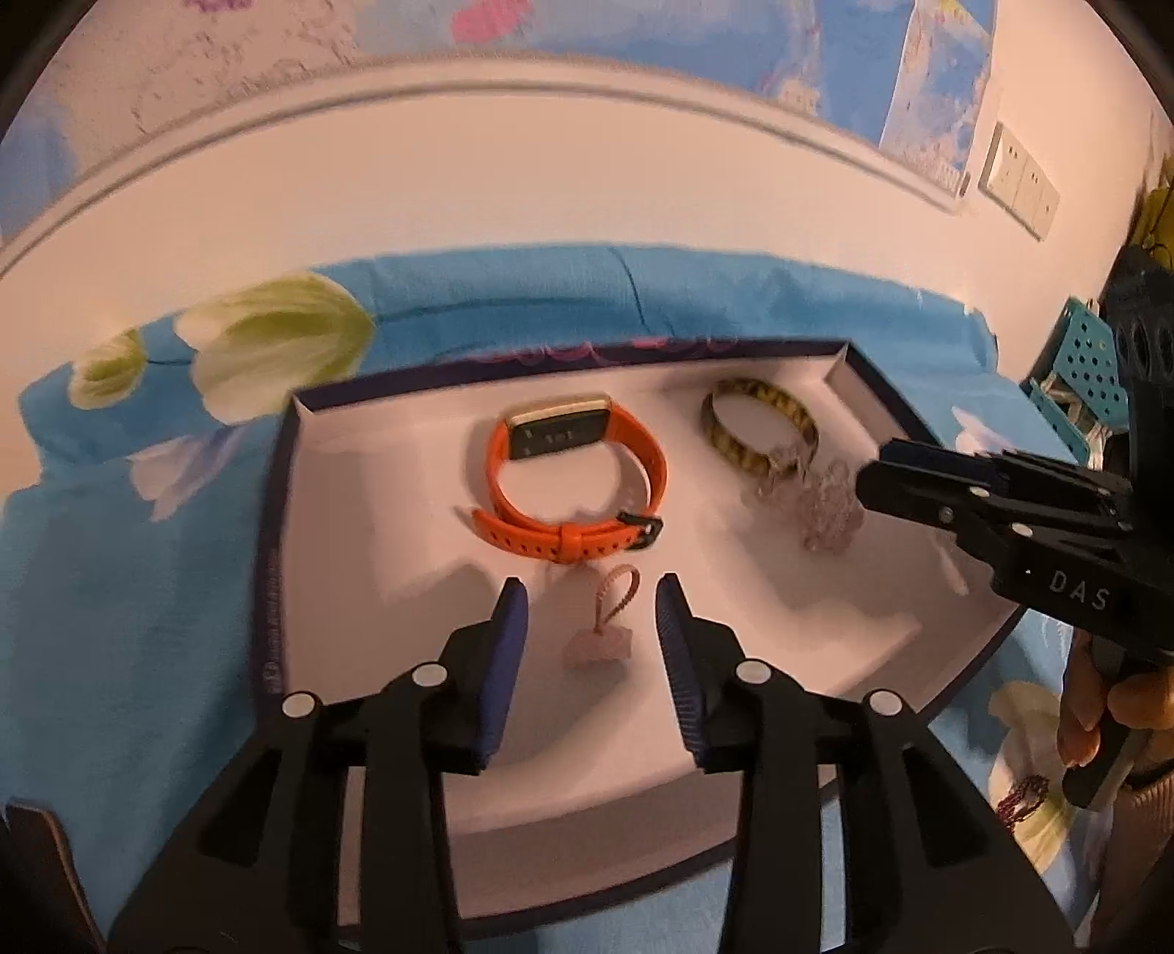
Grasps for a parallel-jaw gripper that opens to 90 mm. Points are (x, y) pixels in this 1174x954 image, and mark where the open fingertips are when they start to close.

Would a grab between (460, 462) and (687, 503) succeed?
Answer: Yes

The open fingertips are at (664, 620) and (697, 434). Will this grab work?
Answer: No

